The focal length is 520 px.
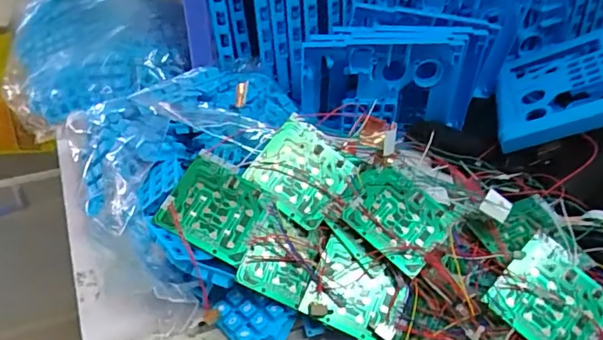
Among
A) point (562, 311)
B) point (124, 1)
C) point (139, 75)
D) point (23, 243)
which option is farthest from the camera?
point (23, 243)

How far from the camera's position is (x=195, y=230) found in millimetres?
383

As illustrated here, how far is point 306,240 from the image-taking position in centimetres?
41.4

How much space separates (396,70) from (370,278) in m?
0.239

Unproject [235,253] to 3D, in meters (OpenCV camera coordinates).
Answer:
(-0.049, 0.061, 0.382)

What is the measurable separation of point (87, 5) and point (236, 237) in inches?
17.20

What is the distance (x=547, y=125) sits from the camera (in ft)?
1.656

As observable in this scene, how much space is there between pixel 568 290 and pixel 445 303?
0.281 feet

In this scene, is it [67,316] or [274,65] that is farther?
[67,316]

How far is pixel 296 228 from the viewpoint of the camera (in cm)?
41.4

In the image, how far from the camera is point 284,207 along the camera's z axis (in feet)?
1.358

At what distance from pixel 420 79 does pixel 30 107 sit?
0.431m

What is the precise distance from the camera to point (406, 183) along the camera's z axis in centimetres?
42.9

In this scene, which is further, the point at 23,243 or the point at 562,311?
the point at 23,243

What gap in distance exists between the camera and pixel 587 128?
486 mm

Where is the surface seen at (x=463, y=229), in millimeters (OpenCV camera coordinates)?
(132, 48, 421)

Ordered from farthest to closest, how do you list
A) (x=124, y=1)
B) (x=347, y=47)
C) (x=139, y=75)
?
(x=124, y=1), (x=139, y=75), (x=347, y=47)

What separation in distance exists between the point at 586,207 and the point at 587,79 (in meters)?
0.155

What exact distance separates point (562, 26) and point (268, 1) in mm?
358

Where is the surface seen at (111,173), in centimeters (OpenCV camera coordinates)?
(-16.7, 0.3, 45.6)

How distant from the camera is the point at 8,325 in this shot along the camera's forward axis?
1173 mm

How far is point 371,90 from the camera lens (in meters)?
0.555

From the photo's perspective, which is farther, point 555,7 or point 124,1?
point 124,1
